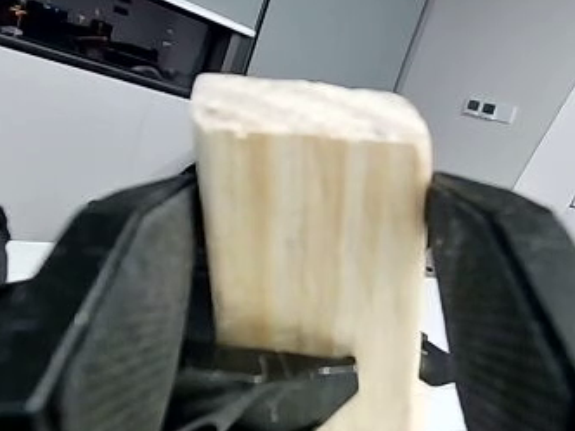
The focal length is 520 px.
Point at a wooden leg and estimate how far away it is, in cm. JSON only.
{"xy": [314, 172], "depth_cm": 9.1}
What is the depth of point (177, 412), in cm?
8.6
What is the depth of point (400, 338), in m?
0.10
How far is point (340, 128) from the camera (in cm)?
9.0
